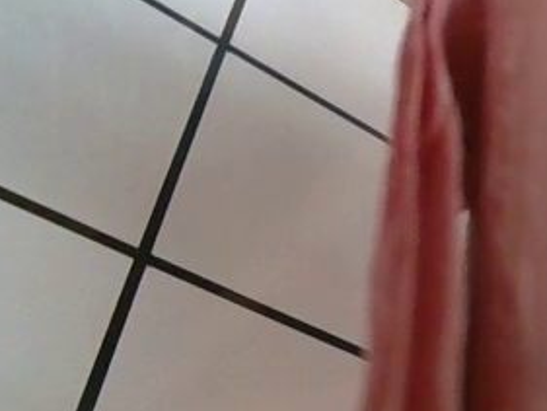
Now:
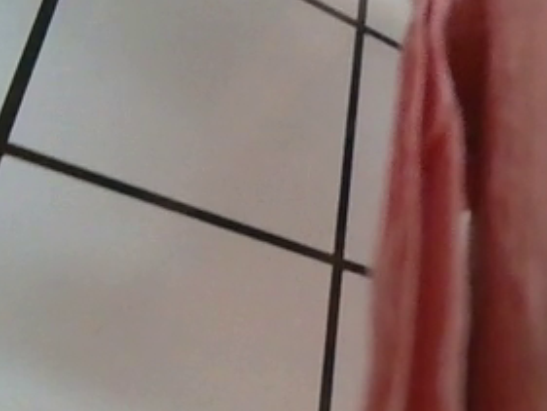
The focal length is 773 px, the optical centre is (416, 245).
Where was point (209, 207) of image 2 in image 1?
[311, 322]
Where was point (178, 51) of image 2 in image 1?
[286, 183]
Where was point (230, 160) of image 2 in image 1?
[329, 281]
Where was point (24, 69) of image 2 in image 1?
[163, 193]
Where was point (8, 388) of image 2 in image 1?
out of view
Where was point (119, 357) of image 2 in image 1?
out of view
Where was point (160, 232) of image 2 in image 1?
[271, 342]
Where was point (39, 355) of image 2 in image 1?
out of view
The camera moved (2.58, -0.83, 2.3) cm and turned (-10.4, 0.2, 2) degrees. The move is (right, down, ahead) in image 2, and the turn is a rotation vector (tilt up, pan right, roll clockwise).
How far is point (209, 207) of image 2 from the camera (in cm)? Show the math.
Match in image 1: (311, 322)
Lens distortion: small
Corrected for the turn = (311, 322) rotated by (10.4, -0.2, -2) degrees = (309, 185)
Parallax in x = 309 - 209 = 100 px
Pixels from centre = 309 - 416 = -107 px
Depth = (focal length * move right - pixels from centre * move ahead) / parallax = (773 * 2.58 - (-107) * 2.3) / 100 = (1994.34 - (-246.1)) / 100 = 2240.44 / 100 = 22.4 cm
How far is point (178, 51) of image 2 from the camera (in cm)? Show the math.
Match in image 1: (286, 183)
Lens distortion: small
Corrected for the turn = (286, 183) rotated by (10.4, -0.2, -2) degrees = (274, 43)
Parallax in x = 274 - 178 = 96 px
Pixels from centre = 274 - 416 = -142 px
Depth = (focal length * move right - pixels from centre * move ahead) / parallax = (773 * 2.58 - (-142) * 2.3) / 96 = (1994.34 - (-326.6)) / 96 = 2320.94 / 96 = 24.2 cm
